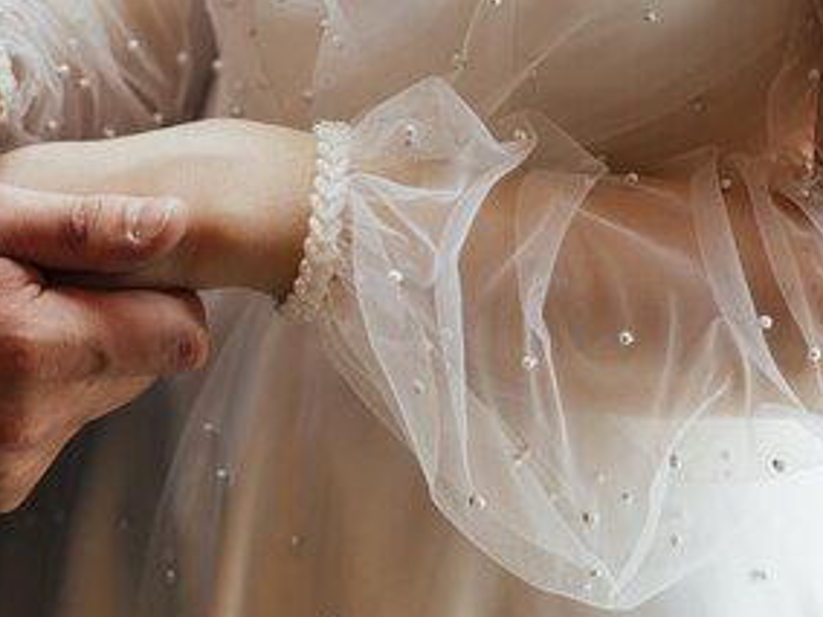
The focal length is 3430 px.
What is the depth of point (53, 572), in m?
1.453
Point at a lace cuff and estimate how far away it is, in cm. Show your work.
Pixel: (323, 224)
Endpoints: (305, 322), (340, 126)
Apparent size = √((340 - 305)² + (322 - 126)²) = 199 px
True size ≈ 7.4 cm
Distance from the camera = focal length × true size / apparent size = 3430 × 7.4 / 199 = 127.5 cm
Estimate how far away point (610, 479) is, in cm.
126.5
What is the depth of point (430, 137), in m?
1.270
